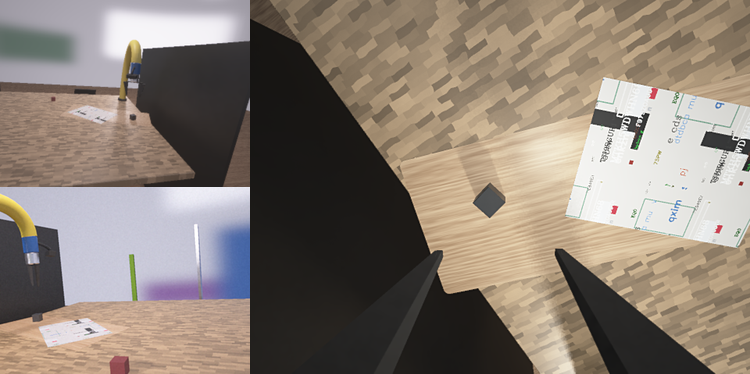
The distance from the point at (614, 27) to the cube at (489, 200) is 0.29 m.
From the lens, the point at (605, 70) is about 0.26 m away.
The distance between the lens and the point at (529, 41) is 0.26 m.
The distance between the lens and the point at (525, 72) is 0.27 m.
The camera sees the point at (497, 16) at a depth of 0.25 m.
